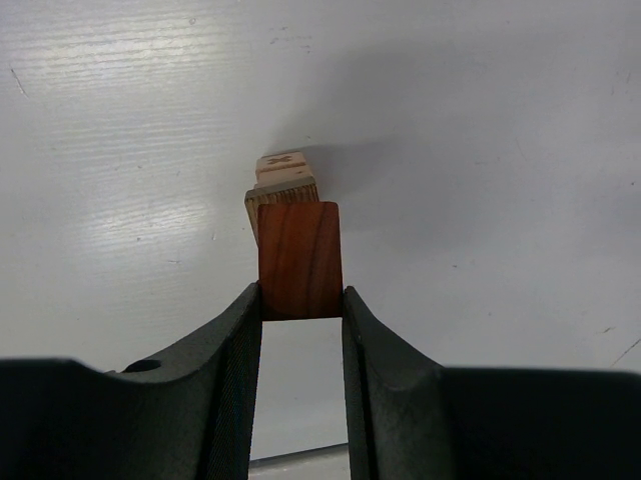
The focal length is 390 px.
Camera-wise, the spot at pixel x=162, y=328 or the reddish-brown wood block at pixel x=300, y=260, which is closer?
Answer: the reddish-brown wood block at pixel x=300, y=260
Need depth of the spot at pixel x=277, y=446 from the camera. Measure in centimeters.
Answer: 40.0 cm
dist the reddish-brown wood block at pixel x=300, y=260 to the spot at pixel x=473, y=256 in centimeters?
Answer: 23.3 cm
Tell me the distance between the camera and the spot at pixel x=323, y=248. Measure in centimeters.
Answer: 15.1 cm
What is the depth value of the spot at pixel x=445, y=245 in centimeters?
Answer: 32.8 cm
